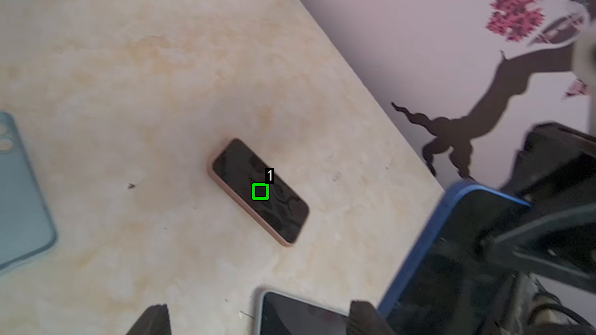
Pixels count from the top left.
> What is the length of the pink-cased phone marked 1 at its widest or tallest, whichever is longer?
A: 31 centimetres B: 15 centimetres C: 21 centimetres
B
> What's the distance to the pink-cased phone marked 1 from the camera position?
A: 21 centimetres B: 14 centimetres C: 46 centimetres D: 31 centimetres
C
